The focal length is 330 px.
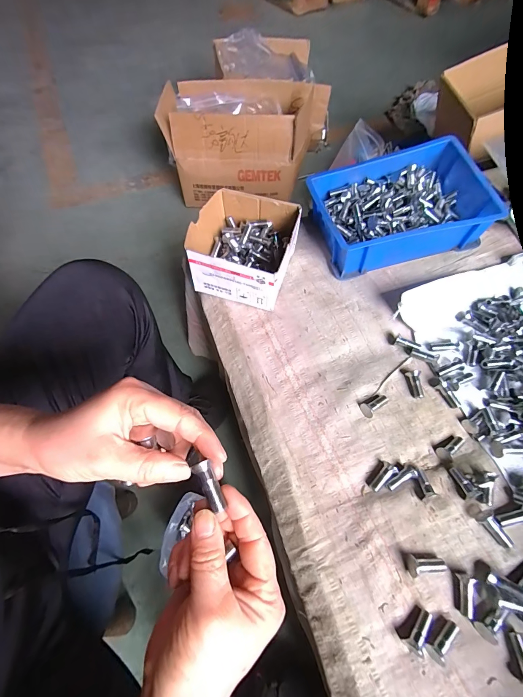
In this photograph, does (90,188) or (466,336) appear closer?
(466,336)

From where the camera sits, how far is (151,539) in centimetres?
62.6

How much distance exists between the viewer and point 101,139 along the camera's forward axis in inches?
51.85

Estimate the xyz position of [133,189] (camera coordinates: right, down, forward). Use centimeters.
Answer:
(-46.3, -57.8, 118.1)

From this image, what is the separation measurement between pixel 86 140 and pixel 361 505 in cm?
163.2

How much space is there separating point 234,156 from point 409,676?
1.088 m

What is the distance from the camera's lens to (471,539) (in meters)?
0.344

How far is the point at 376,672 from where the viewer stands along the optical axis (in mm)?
293

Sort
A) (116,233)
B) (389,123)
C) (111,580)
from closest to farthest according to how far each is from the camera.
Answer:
1. (111,580)
2. (116,233)
3. (389,123)

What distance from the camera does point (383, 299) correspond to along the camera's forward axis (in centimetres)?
50.0

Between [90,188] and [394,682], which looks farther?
[90,188]

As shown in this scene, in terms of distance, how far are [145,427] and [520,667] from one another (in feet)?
1.287

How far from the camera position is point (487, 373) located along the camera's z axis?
1.430 ft

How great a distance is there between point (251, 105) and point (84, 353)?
1004mm

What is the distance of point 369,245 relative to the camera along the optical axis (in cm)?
46.1

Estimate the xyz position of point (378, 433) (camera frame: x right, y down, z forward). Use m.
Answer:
(0.144, 0.105, 0.401)

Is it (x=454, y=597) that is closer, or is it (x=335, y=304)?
(x=454, y=597)

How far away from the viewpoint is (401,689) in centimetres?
28.7

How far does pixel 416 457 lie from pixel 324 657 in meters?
0.223

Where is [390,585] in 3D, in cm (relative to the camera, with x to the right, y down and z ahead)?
(12.8, 23.5, 32.3)

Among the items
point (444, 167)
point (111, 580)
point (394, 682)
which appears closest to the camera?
point (394, 682)

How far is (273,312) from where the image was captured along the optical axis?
49.1 centimetres

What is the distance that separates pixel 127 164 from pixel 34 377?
1249 mm
